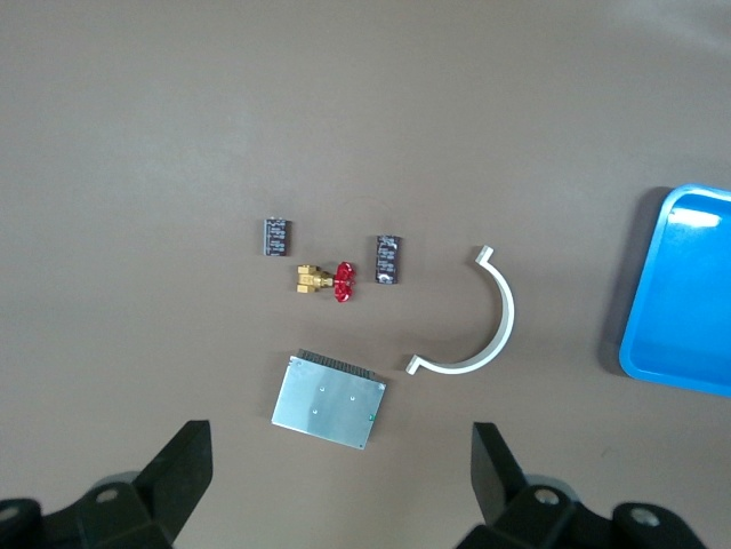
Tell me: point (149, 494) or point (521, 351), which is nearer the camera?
point (149, 494)
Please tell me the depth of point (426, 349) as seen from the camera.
approximately 614 mm
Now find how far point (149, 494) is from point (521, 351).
approximately 572 mm
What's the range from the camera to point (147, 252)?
approximately 589 mm
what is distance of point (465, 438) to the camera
approximately 633 mm
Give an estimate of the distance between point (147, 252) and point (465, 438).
approximately 510 mm
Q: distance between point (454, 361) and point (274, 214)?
approximately 317 mm
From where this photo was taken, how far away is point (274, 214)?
approximately 586 mm
